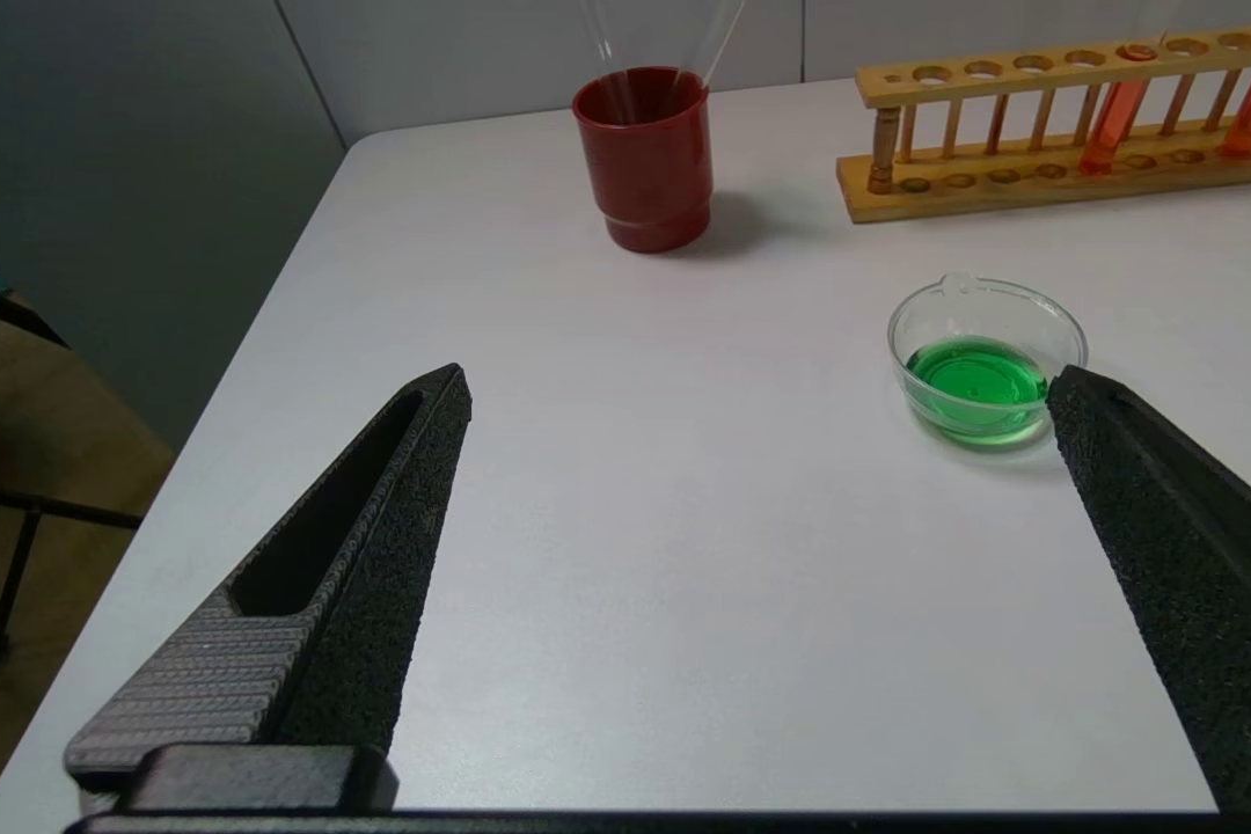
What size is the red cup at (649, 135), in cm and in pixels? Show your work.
Real size ~ 11.5 cm
Opposite edges: (632, 68), (677, 246)
Size in the image = sqrt((677 - 632)**2 + (246 - 68)**2) = 184 px
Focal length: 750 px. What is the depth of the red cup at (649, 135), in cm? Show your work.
Distance = focal length * real size / size in the image = 750 * 11.5 / 184 = 46.9 cm
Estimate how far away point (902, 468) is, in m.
0.351
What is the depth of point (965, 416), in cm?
33.9
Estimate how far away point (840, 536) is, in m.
0.330
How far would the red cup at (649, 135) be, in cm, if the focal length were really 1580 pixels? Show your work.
Distance = focal length * real size / size in the image = 1580 * 11.5 / 184 = 98.8 cm
